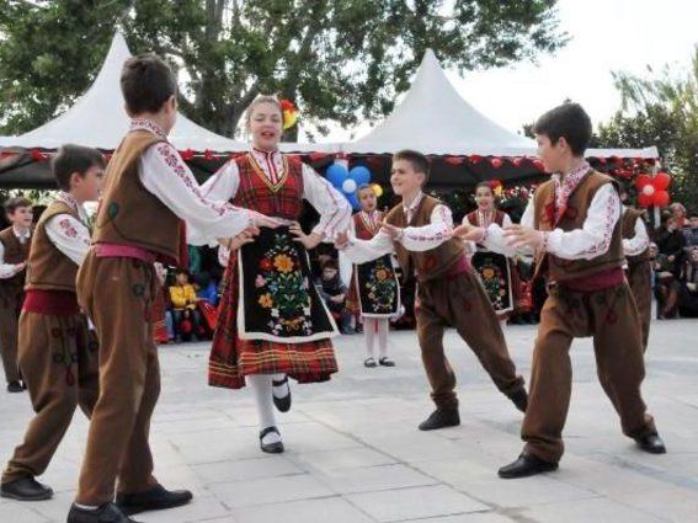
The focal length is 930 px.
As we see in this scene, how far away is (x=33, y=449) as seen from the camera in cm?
373

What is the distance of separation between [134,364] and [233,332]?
4.47 ft

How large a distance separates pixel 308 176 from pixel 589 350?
485cm

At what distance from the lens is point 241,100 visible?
18.3 metres

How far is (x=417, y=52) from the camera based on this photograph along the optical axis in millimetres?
19290

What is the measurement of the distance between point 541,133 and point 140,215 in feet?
6.20

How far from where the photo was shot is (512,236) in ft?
12.6

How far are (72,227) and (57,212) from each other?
10cm

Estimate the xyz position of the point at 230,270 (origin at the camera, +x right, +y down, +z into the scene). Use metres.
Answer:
(-0.58, 0.04, 4.58)

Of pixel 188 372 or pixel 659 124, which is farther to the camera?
pixel 659 124

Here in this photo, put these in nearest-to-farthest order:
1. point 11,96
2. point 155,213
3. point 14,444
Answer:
point 155,213, point 14,444, point 11,96

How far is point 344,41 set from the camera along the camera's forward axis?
18860 millimetres

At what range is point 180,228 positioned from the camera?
135 inches

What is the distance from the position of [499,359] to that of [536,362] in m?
0.93

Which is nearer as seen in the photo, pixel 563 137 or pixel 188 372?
pixel 563 137

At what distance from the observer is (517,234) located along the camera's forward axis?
3.80 meters

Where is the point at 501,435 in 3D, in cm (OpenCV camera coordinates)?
(79, 89, 479)

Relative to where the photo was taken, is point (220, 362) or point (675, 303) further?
point (675, 303)

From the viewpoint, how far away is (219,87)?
57.0ft

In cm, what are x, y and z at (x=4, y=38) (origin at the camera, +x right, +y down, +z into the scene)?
(-631, -408, 1706)

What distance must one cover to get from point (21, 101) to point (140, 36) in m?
2.82

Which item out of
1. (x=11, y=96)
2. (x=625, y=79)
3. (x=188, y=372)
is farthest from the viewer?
(x=625, y=79)

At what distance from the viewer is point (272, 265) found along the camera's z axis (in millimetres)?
4513
